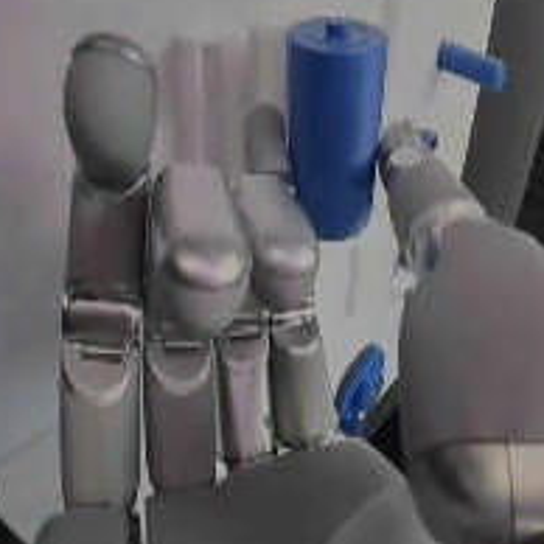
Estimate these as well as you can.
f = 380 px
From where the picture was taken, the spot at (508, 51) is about 302 millimeters away.
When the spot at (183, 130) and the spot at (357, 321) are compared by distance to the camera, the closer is the spot at (183, 130).
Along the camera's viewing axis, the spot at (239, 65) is 129 millimeters out.
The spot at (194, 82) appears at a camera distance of 121 millimeters.
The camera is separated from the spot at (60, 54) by 92 millimeters.
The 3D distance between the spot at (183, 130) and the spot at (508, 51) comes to 347 millimeters.
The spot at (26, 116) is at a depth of 93 millimeters.
